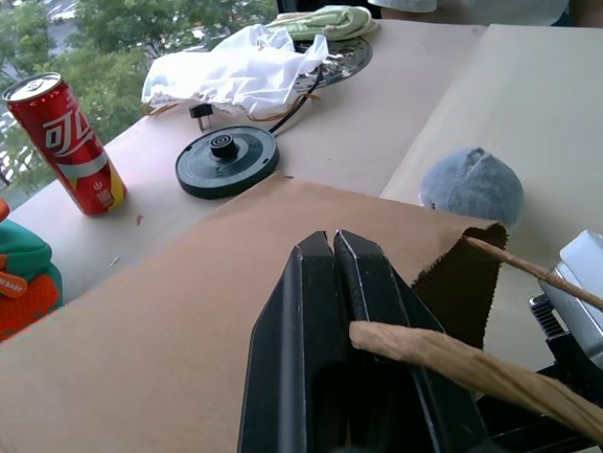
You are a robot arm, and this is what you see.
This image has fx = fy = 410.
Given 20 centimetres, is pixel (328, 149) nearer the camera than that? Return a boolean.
false

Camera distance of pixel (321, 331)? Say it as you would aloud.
six centimetres

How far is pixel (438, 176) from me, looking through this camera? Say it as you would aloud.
thirty-three centimetres

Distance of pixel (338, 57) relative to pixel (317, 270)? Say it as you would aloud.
sixty-two centimetres

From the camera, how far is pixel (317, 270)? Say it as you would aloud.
seven centimetres

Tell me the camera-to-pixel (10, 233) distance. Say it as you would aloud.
thirty-one centimetres

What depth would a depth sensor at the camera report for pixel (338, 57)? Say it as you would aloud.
sixty-three centimetres

